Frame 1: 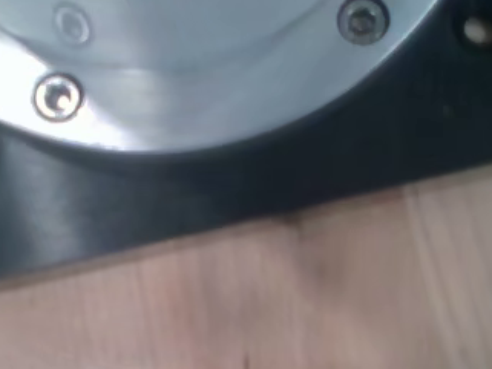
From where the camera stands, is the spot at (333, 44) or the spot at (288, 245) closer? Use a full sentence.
Looking at the spot at (333, 44) and the spot at (288, 245), the camera sits closer to the spot at (333, 44).
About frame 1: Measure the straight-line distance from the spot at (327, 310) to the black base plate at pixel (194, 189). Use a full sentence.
The estimated distance from the black base plate at pixel (194, 189) to the spot at (327, 310) is 33mm.
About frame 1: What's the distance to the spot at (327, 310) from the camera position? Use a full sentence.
From the look of it, the spot at (327, 310) is 168mm from the camera.
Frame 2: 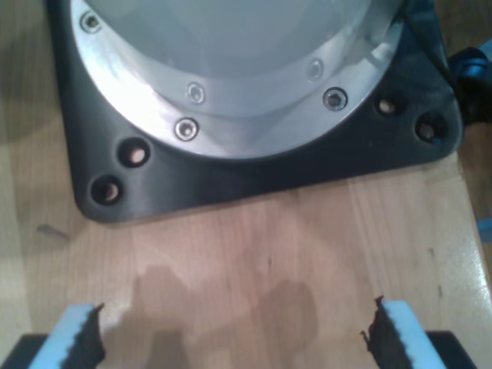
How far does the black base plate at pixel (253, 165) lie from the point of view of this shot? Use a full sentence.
The range from the camera to the black base plate at pixel (253, 165) is 164mm.
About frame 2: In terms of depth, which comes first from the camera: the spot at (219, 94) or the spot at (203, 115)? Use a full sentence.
Of the spot at (219, 94) and the spot at (203, 115), the camera is closer to the spot at (219, 94).
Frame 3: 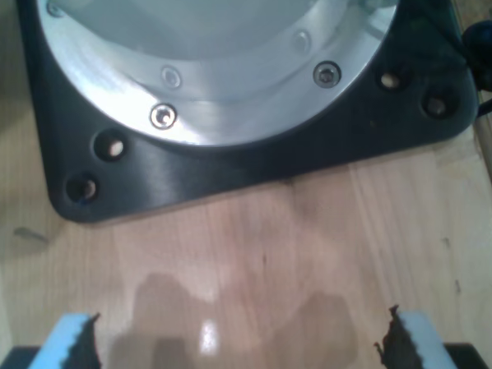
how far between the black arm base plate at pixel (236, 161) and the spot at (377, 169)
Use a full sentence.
The direct distance between the black arm base plate at pixel (236, 161) and the spot at (377, 169) works out to 48mm.
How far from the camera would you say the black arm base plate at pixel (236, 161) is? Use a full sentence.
The range from the camera to the black arm base plate at pixel (236, 161) is 159mm.
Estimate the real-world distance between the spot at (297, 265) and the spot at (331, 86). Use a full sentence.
Between the spot at (297, 265) and the spot at (331, 86), the distance is 59mm.
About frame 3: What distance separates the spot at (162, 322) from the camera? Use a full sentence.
The camera depth at the spot at (162, 322) is 169mm.
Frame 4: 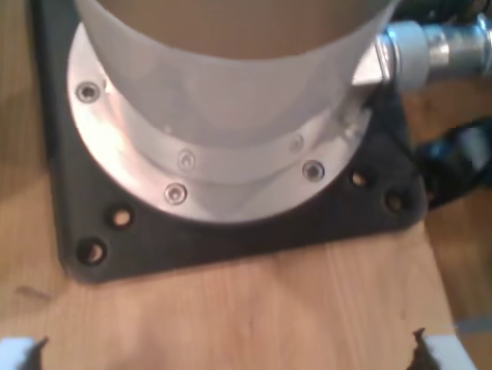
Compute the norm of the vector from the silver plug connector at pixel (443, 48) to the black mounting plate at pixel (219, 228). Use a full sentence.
The vector from the silver plug connector at pixel (443, 48) to the black mounting plate at pixel (219, 228) has a length of 104mm.
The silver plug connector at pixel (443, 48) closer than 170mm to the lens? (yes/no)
No
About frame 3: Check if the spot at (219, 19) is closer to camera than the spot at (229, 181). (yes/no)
Yes
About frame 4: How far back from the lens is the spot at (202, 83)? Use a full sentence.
The spot at (202, 83) sits 140mm from the camera.
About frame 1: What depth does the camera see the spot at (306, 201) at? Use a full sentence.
The spot at (306, 201) appears at a camera distance of 167mm.
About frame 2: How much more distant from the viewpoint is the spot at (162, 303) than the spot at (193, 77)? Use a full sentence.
Subtracting the depth of the spot at (193, 77) from that of the spot at (162, 303) gives 63mm.
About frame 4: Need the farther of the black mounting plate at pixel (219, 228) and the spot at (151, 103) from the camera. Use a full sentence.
Out of the black mounting plate at pixel (219, 228) and the spot at (151, 103), the one further from the camera is the black mounting plate at pixel (219, 228).
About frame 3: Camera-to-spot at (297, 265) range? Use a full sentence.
Measured from the camera, the spot at (297, 265) is 167mm away.
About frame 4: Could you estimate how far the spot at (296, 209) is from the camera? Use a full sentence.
The estimated depth of the spot at (296, 209) from the camera is 237mm.
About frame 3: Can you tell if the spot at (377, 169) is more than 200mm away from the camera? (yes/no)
No
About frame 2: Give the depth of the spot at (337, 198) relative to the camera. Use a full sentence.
From where the picture was taken, the spot at (337, 198) is about 177mm away.
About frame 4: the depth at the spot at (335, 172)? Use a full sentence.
The picture puts the spot at (335, 172) at a depth of 239mm.
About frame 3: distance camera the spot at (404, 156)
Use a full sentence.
The spot at (404, 156) lies at roughly 168mm from the camera.
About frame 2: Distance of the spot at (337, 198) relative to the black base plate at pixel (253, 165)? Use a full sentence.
Measured point to point, the black base plate at pixel (253, 165) and the spot at (337, 198) are 36mm apart.
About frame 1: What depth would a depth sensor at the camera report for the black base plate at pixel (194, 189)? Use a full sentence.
The range from the camera to the black base plate at pixel (194, 189) is 159mm.
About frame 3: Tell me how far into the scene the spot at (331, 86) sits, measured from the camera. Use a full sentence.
From the look of it, the spot at (331, 86) is 152mm from the camera.
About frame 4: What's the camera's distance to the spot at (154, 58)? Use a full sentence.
The distance from the camera to the spot at (154, 58) is 138mm.
